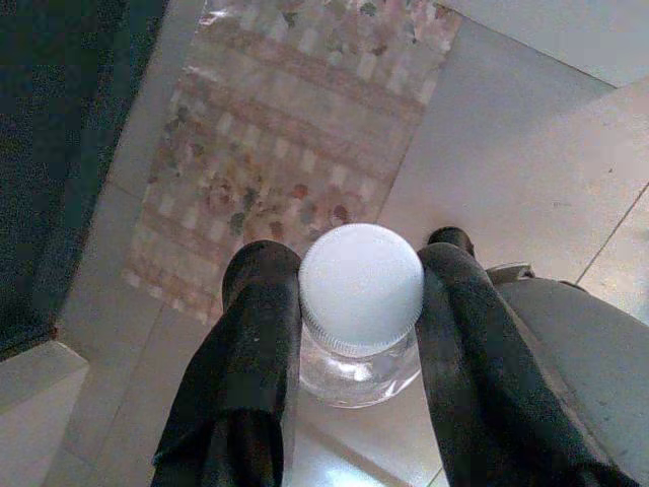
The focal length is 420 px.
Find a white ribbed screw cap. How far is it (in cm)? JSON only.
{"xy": [361, 289], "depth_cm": 8.8}
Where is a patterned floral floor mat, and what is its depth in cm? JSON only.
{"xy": [293, 131], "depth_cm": 66.9}
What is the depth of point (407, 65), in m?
0.620
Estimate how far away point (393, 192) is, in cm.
65.6
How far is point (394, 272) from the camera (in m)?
0.090
